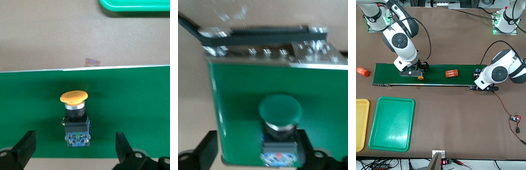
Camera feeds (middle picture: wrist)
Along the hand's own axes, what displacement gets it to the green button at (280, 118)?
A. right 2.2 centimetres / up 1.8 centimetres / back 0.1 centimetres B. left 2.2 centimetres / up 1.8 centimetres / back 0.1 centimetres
A. right 2.2 centimetres / up 1.8 centimetres / back 0.1 centimetres
